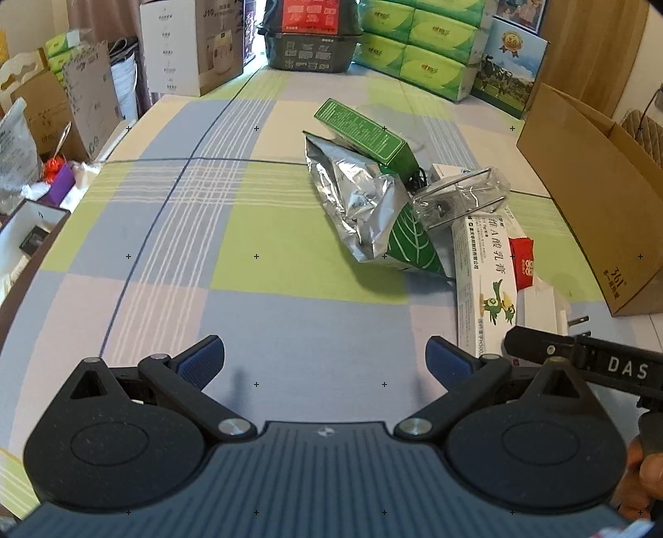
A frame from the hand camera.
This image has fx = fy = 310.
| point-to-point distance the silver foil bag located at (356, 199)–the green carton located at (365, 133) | 88mm. |
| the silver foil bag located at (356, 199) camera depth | 238mm. |
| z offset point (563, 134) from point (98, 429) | 256mm. |
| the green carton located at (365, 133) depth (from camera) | 281mm. |
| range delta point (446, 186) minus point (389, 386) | 46mm. |
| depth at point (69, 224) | 240mm. |
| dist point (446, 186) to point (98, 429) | 249mm. |
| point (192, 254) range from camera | 234mm. |
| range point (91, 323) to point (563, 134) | 560mm. |
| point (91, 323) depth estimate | 182mm. |
